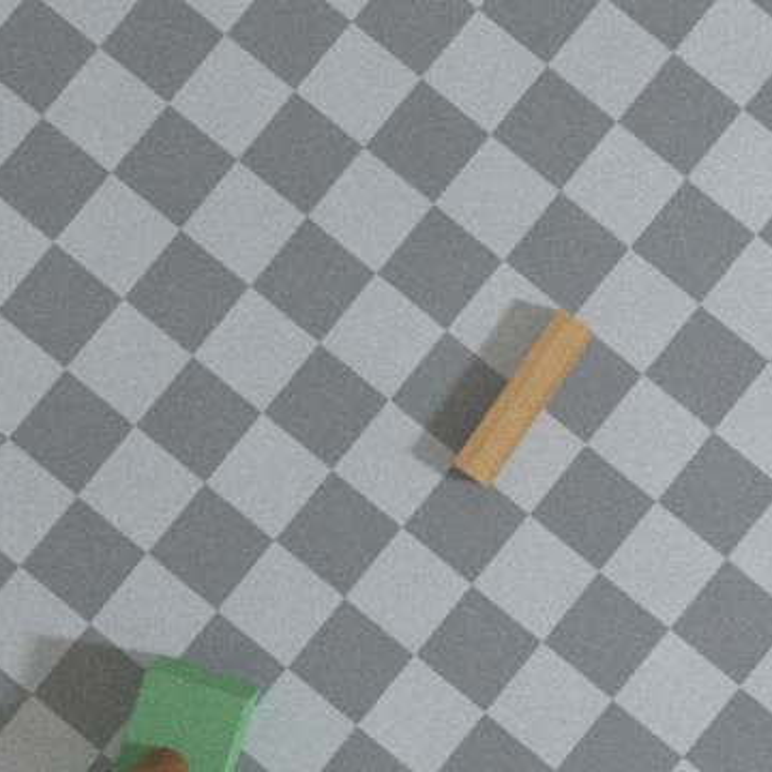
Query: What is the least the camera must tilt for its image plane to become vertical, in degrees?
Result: 84 deg
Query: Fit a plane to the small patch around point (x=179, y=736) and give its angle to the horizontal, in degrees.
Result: 1 deg
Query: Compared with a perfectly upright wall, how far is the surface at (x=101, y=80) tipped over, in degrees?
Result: 90 deg
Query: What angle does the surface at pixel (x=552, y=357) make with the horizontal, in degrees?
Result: 0 deg
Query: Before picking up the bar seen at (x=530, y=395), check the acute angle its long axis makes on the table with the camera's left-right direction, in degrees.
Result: 55 deg
